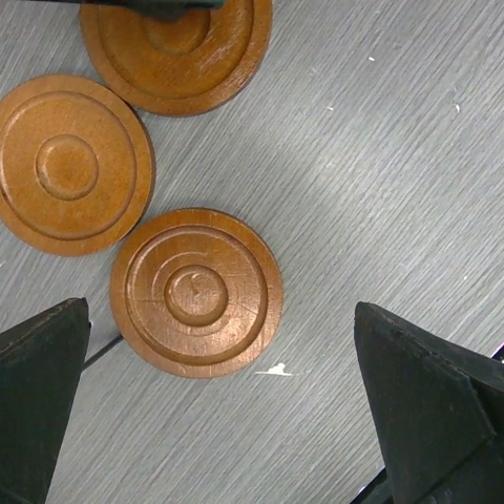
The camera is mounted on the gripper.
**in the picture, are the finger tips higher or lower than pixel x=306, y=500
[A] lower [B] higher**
[B] higher

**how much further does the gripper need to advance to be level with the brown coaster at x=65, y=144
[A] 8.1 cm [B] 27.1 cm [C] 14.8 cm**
[C] 14.8 cm

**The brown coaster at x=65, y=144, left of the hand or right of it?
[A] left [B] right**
[A] left

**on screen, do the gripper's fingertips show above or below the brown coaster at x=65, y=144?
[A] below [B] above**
[A] below

